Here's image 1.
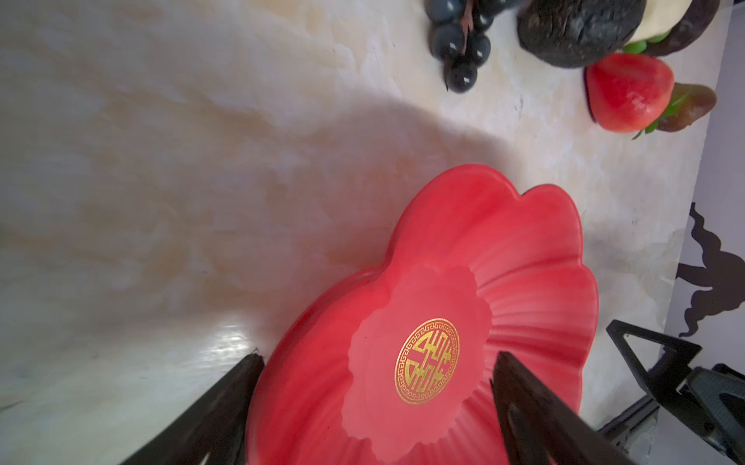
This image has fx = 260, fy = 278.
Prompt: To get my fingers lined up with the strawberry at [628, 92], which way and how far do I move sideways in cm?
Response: right by 22.1

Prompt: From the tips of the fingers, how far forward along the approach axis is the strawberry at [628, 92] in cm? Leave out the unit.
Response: 18.8

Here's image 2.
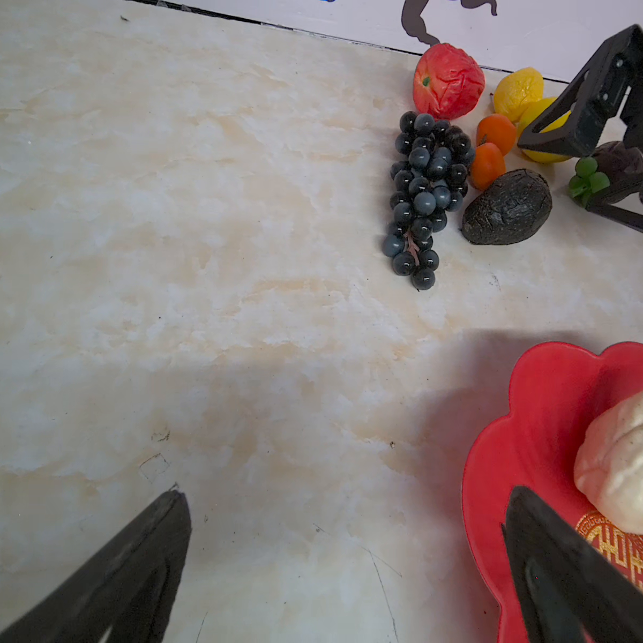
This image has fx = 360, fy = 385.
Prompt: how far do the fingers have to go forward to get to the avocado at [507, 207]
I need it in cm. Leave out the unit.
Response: 24.7

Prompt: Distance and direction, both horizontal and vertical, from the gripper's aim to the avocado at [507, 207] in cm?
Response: right by 14.1 and up by 2.1

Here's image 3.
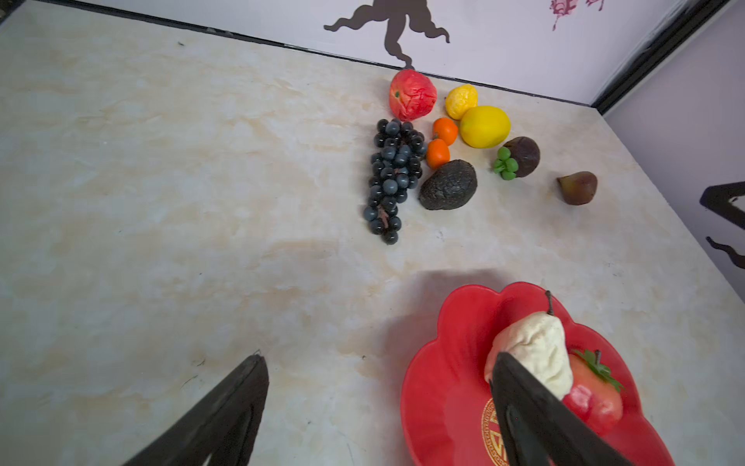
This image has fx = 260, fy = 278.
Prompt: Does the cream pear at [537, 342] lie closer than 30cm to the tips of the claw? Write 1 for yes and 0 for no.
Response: 1

